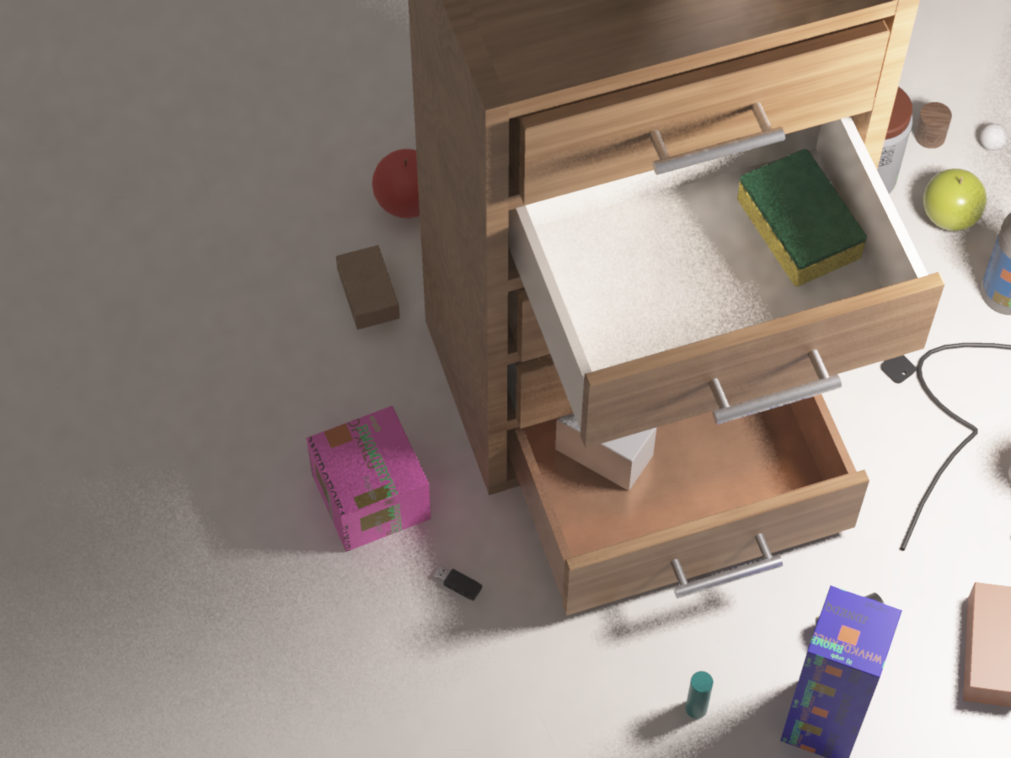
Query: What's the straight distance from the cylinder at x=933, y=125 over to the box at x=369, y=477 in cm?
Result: 71 cm
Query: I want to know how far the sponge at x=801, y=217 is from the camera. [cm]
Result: 189 cm
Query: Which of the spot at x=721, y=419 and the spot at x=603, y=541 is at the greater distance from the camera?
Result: the spot at x=603, y=541
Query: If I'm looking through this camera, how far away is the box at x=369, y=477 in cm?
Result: 216 cm
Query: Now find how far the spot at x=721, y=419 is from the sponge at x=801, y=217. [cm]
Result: 21 cm
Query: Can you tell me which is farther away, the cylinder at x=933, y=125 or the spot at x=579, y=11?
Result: the cylinder at x=933, y=125
